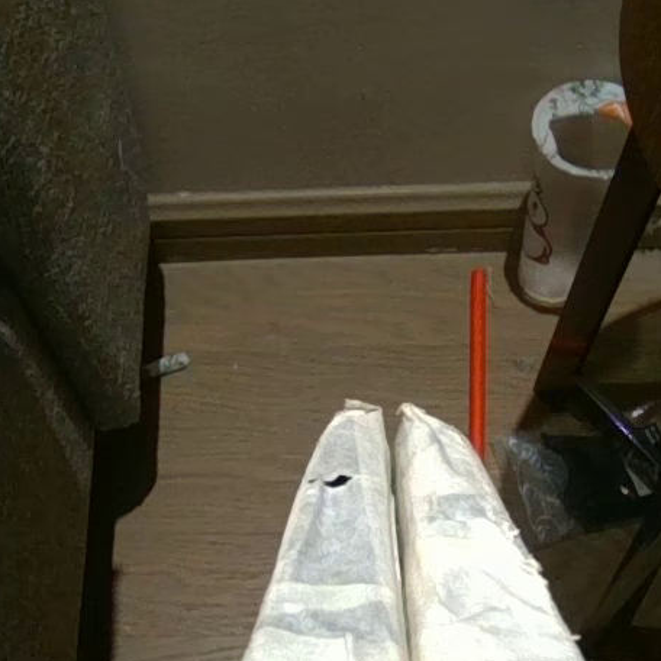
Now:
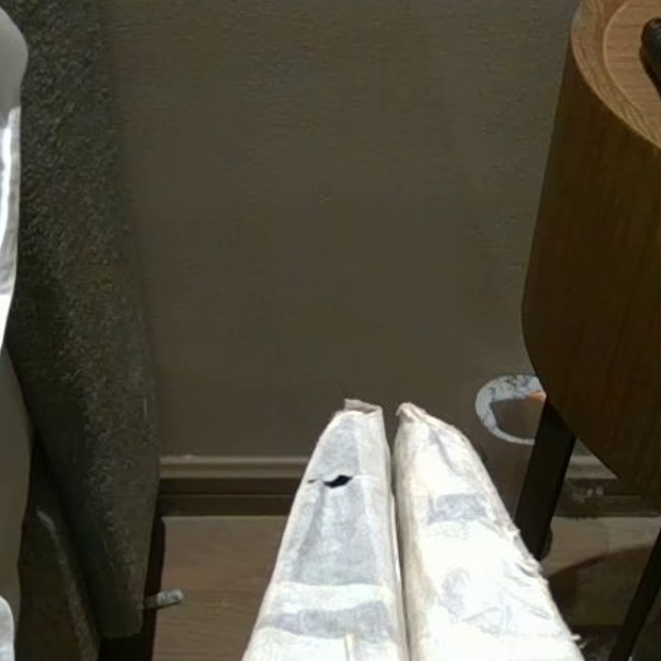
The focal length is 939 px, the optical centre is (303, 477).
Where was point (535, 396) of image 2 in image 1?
[611, 112]
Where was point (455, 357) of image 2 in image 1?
[515, 63]
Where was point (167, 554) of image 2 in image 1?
[167, 309]
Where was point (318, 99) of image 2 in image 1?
out of view
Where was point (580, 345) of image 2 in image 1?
out of view
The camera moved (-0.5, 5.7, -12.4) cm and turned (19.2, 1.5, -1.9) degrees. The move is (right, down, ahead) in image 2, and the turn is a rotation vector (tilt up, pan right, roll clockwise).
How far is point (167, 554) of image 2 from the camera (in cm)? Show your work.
In image 1: (167, 309)
Lens distortion: small
Without the rotation = (167, 309) rotated by (-19.2, -1.5, 1.9) degrees = (143, 622)
Parallax in y = 622 − 554 = 68 px
Pixels from centre = 622 − 477 = 145 px
Depth = (focal length × move down − pixels from centre × move ahead) ÷ parallax = (939 × 5.7 − 145 × (-12.4)) ÷ 68 = (5352.3 − (-1798)) ÷ 68 = 7150.3 ÷ 68 = 105.2 cm
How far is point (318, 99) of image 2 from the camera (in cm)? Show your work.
In image 1: out of view, so can't triangulate
Depth ≈ 72.7 cm
